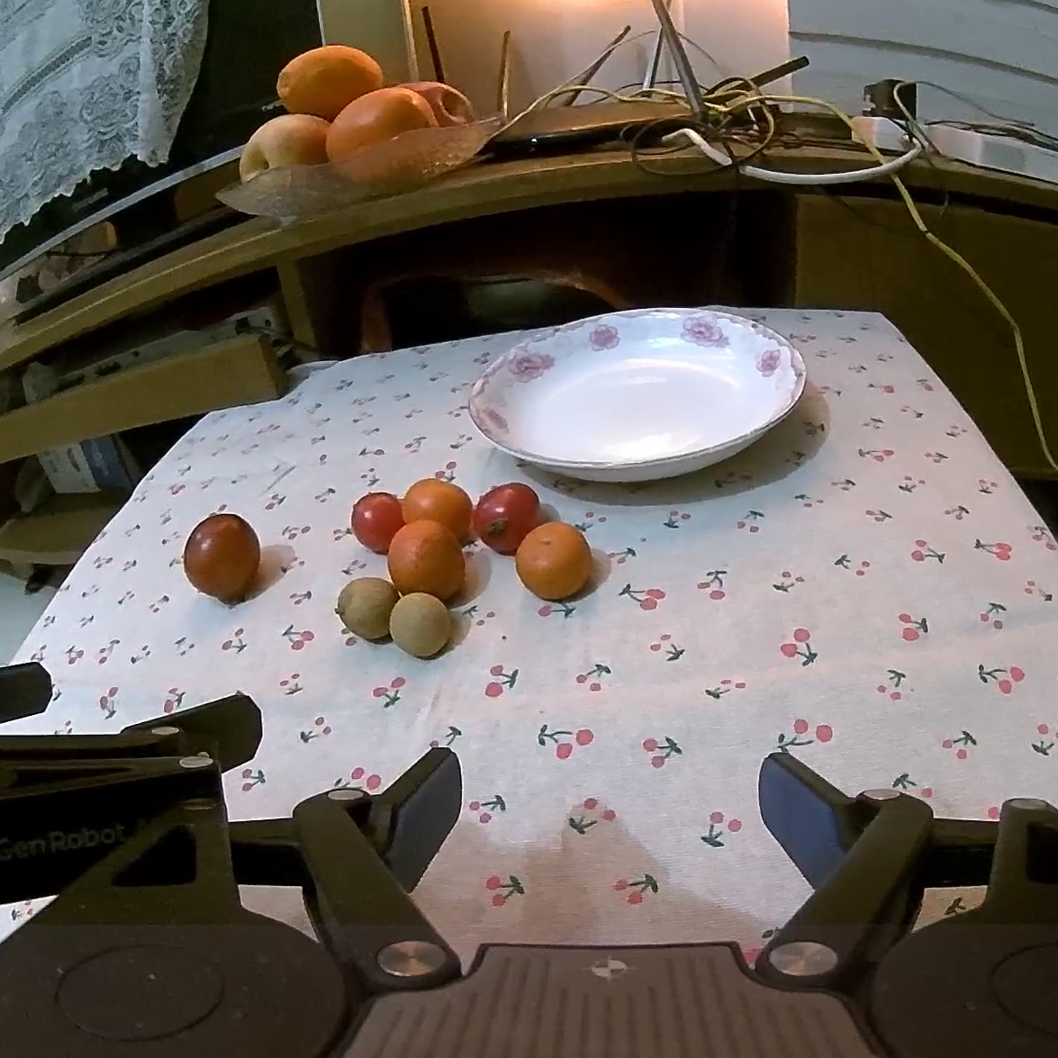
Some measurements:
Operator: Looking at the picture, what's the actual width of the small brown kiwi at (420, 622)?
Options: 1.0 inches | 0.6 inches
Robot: 1.0 inches
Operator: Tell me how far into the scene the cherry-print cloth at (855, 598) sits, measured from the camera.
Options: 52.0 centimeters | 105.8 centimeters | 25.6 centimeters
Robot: 25.6 centimeters
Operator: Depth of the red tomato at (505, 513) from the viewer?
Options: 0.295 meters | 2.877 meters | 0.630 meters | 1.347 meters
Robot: 0.295 meters
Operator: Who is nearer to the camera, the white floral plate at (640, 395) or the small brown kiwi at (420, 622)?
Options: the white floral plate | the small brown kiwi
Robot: the small brown kiwi
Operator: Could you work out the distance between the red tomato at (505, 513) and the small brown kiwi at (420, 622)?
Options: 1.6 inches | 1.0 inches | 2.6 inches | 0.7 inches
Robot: 2.6 inches
